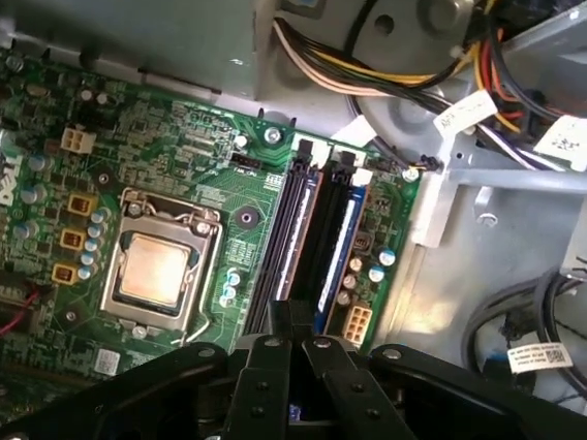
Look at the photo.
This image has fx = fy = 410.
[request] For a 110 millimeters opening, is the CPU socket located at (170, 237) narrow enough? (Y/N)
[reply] Y
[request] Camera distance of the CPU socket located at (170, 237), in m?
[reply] 0.204 meters
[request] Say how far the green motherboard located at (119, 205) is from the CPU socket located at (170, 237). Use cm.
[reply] 3.1 centimeters
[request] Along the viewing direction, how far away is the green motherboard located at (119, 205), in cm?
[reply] 20.6 centimeters
